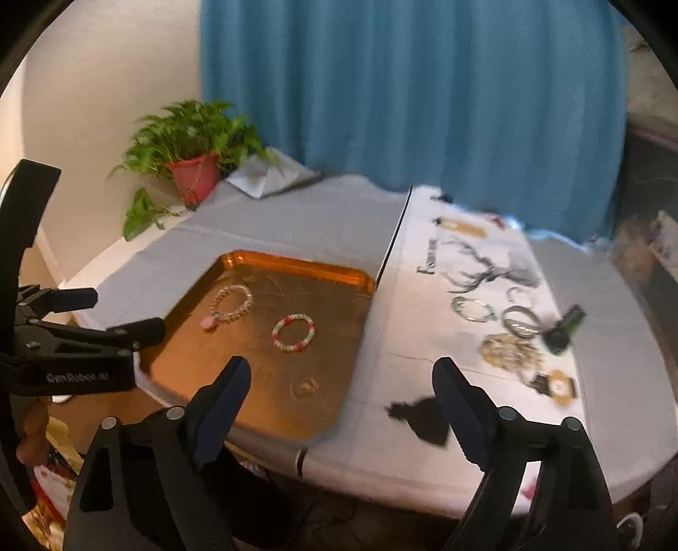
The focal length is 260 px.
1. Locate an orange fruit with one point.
No orange fruit in this image
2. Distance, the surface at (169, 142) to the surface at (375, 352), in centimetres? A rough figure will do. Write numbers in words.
Sixty-five centimetres
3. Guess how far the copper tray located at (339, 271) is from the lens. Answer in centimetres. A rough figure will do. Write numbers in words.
Thirty-eight centimetres
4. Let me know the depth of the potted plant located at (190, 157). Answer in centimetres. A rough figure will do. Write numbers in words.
Fifty-three centimetres
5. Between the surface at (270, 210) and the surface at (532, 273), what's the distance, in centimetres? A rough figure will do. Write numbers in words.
Fifty-eight centimetres
